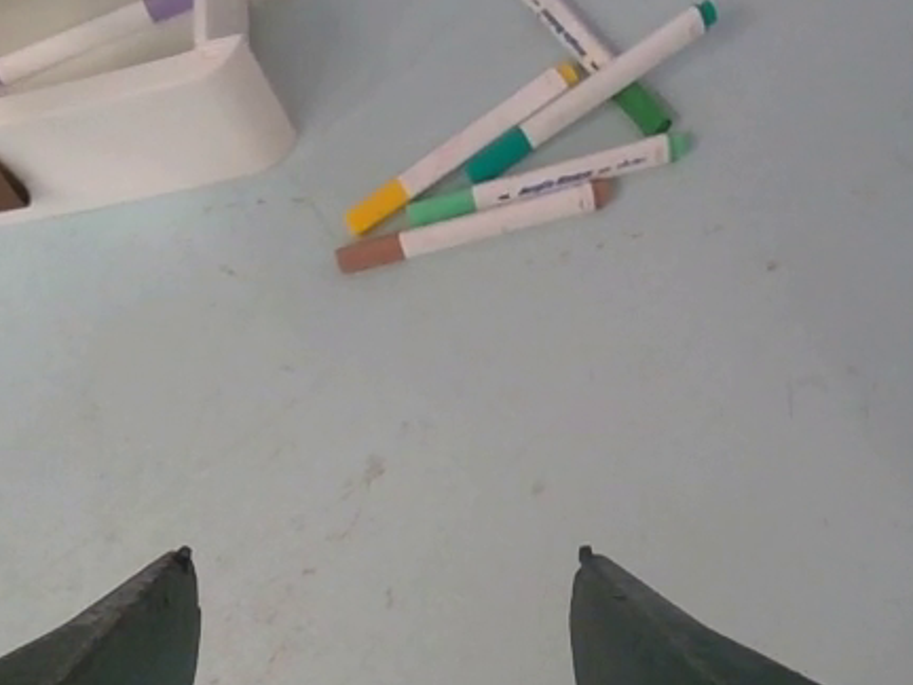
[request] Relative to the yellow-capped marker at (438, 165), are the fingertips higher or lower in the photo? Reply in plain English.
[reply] The fingertips are lower in the photo.
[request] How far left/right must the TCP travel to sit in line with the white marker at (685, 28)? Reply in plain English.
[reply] About 12.8 cm right.
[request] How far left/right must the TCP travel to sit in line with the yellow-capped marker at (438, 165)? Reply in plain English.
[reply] About 2.3 cm right.
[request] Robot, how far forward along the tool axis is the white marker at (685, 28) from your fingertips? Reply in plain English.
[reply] The white marker at (685, 28): 30.8 cm.
